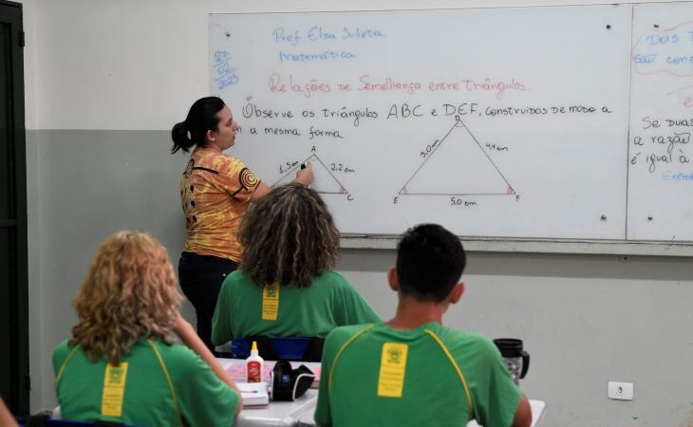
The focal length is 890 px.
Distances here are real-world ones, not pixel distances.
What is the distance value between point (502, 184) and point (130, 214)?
204 cm

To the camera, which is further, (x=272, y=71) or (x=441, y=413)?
(x=272, y=71)

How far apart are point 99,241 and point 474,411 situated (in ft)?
11.1

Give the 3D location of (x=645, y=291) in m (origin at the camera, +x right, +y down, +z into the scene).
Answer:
(1.45, 0.38, 4.32)

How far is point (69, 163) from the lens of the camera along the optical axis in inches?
196

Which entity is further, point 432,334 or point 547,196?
point 547,196

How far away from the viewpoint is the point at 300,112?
462cm

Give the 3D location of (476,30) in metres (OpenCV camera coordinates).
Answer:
(0.64, -0.90, 4.39)

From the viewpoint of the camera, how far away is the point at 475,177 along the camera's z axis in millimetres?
4418

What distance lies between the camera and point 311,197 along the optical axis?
3.23m

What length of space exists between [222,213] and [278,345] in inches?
56.4

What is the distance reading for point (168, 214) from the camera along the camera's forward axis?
4.86m

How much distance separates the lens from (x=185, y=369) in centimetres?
223

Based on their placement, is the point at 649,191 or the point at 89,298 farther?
the point at 649,191

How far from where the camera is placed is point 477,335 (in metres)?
2.12

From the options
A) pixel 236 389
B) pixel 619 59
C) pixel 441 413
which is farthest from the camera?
pixel 619 59

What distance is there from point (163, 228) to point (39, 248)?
77 cm

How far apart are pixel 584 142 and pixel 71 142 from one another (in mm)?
2755

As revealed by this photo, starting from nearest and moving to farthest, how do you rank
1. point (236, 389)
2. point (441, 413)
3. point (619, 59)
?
point (441, 413), point (236, 389), point (619, 59)

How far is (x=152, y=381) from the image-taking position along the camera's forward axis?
2.21m

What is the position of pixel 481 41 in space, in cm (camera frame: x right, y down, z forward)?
(67, -85, 439)

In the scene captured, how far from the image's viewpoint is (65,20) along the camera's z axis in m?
4.93

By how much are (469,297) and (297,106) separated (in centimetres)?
132
